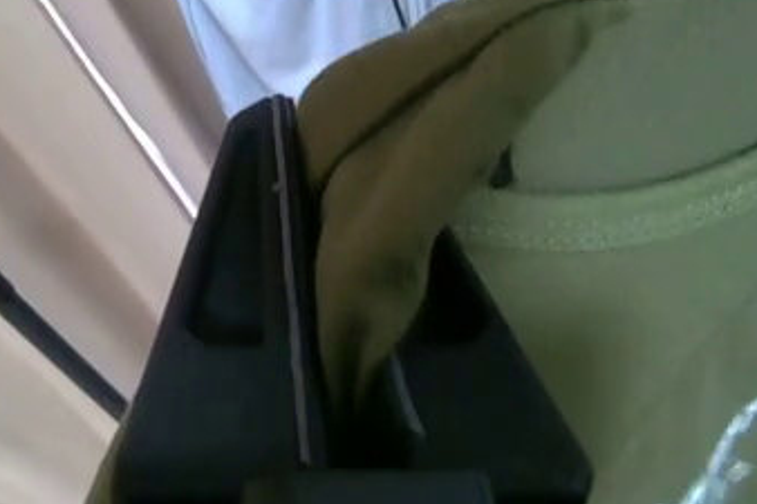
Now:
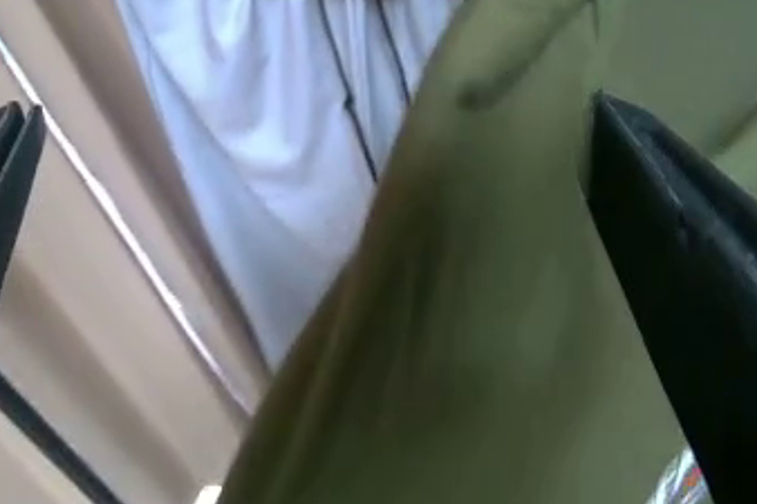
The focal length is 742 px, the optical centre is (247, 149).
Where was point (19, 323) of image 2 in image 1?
[64, 269]
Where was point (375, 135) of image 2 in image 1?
hidden
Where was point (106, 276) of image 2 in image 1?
[150, 221]
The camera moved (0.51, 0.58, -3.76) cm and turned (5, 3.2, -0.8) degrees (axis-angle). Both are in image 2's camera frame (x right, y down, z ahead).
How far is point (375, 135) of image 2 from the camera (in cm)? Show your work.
Match in image 1: hidden, so can't triangulate
Depth by eye ≈ 67.5 cm
